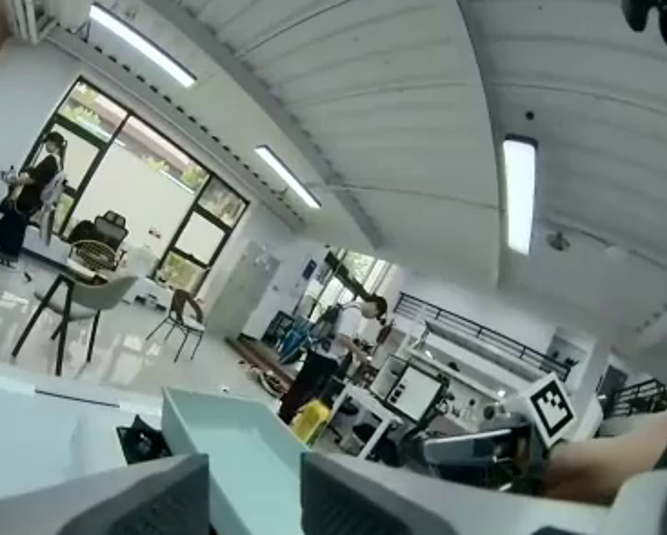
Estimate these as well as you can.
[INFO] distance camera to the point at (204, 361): 9.3 ft
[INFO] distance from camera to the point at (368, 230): 14.4 ft
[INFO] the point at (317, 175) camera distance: 11.3 ft
